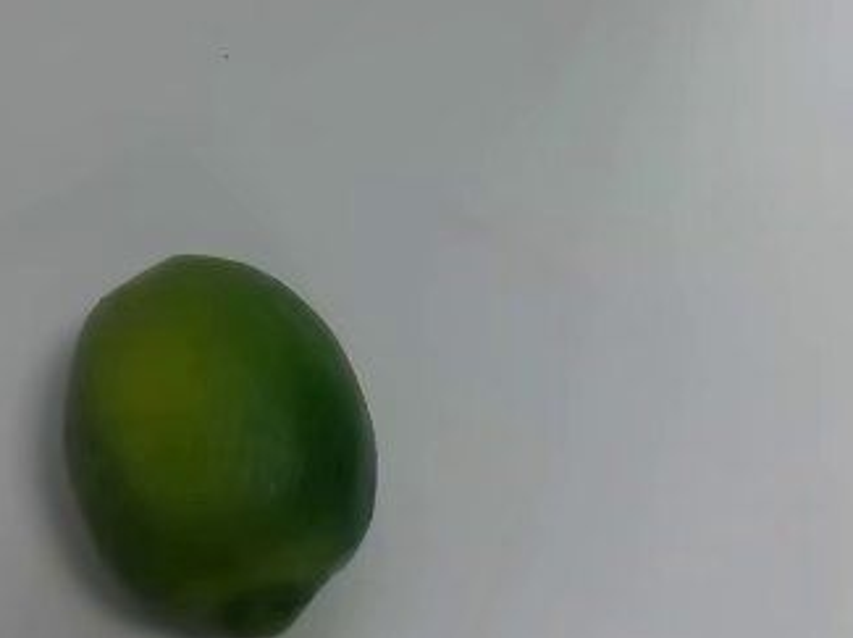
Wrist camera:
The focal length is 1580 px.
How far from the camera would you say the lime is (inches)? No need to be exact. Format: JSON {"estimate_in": 13}
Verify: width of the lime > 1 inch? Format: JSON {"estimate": true}
